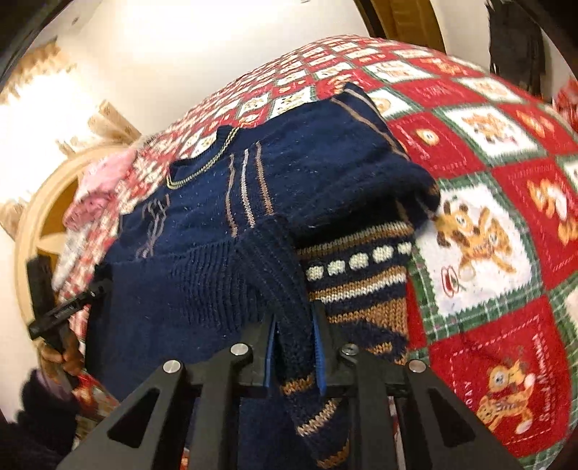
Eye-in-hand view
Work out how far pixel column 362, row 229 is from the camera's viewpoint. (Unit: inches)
Roughly 5 inches.
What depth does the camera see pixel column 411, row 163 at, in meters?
I'd say 0.10 meters.
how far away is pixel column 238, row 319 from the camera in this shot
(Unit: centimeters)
Roughly 13 centimeters.
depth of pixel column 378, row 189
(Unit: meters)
Somewhere near 0.10 meters.
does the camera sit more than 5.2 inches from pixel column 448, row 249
no
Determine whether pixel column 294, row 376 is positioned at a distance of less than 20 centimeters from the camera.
yes
